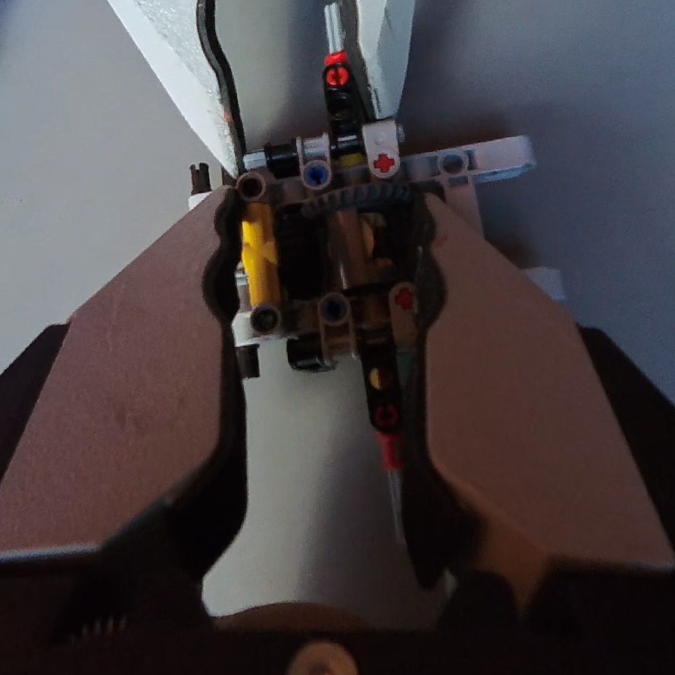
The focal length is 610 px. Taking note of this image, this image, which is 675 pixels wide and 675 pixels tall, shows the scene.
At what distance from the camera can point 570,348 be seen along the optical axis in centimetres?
9.1

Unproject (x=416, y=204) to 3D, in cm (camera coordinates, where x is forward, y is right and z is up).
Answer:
(12.5, 1.7, 2.9)

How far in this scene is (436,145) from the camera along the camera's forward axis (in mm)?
166

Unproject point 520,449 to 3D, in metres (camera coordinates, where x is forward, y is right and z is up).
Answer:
(0.077, 0.022, -0.013)

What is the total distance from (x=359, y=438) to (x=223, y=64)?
0.096 metres

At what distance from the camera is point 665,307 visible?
0.506 ft

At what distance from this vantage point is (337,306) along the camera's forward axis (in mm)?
139

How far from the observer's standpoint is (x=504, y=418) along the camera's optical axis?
81 millimetres

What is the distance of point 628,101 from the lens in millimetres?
162

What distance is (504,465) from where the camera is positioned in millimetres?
75

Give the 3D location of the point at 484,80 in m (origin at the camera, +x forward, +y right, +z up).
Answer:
(0.167, 0.042, 0.074)

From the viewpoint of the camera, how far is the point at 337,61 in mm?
140

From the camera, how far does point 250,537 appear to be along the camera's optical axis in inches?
6.17
